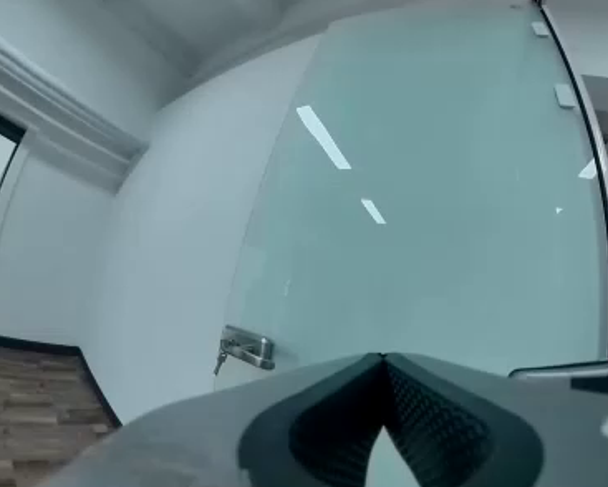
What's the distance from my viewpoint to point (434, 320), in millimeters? It's about 413 millimeters away.
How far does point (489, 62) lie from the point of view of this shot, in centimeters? I'd estimate 45.3 centimeters.
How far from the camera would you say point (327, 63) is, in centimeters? Point (327, 63) sits about 79.4 centimeters away.
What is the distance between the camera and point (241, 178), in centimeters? Estimated at 93.4 centimeters.
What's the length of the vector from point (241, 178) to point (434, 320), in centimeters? They're about 80.5 centimeters apart.
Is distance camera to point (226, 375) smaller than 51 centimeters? No
